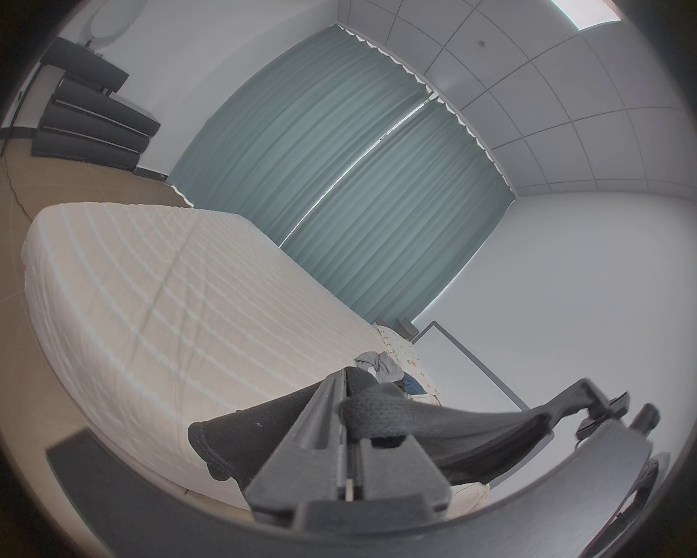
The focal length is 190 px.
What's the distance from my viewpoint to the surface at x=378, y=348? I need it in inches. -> Depth: 52.0 in.
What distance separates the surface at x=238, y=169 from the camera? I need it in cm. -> Approximately 158.5 cm.
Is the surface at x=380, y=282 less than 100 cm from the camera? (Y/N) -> N
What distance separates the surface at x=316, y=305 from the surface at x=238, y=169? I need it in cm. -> 163.0 cm
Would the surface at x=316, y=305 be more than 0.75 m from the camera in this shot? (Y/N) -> Y
